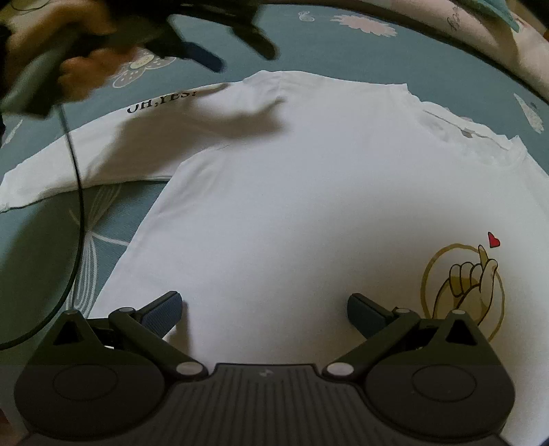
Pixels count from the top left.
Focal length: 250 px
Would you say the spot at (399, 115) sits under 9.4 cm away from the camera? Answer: Nope
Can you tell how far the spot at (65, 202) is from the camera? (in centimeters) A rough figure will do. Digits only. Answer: 21
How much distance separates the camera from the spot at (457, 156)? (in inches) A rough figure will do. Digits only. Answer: 7
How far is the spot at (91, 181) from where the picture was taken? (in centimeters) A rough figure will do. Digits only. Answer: 21
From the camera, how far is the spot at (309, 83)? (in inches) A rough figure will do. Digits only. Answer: 10
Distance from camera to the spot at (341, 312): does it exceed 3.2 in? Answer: Yep
